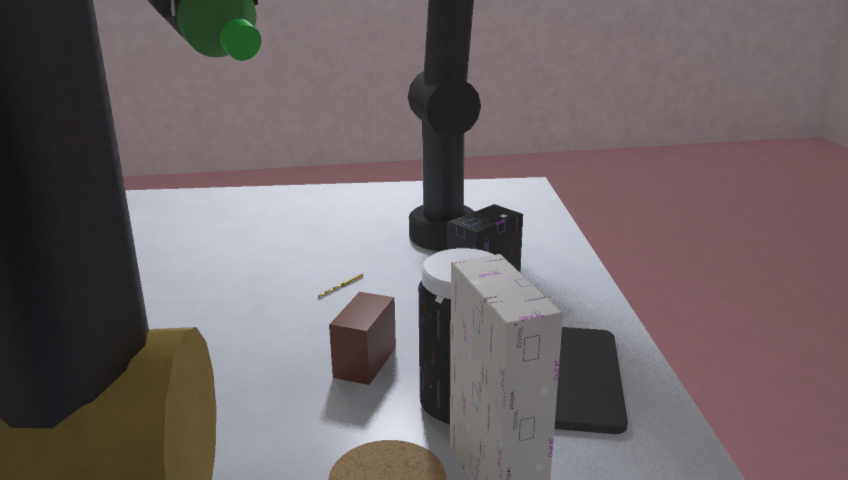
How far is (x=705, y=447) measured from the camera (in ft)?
1.97

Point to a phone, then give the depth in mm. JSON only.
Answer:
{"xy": [589, 383], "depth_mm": 669}

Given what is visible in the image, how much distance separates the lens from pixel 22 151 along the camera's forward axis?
267mm

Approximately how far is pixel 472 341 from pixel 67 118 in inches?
12.43

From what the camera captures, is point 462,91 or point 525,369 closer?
point 525,369

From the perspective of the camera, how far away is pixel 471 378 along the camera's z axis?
20.96 inches

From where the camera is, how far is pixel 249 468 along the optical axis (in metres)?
0.58

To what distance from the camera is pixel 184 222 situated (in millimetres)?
1041

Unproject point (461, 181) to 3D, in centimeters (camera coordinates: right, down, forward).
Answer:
(4.7, -7.3, 93.8)

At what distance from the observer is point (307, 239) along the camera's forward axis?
98.4cm

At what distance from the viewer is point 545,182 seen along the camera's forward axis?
1.18 m

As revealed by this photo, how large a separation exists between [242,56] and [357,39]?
10.713 feet

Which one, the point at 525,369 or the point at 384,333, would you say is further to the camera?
the point at 384,333

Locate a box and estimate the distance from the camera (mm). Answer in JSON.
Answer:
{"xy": [502, 371], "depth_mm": 475}

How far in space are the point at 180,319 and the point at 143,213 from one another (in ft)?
1.10

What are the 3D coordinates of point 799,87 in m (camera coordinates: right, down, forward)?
(2.113, -0.858, 4.245)

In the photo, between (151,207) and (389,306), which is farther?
(151,207)

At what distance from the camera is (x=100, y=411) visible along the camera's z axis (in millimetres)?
308

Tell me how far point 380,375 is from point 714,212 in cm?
295.7
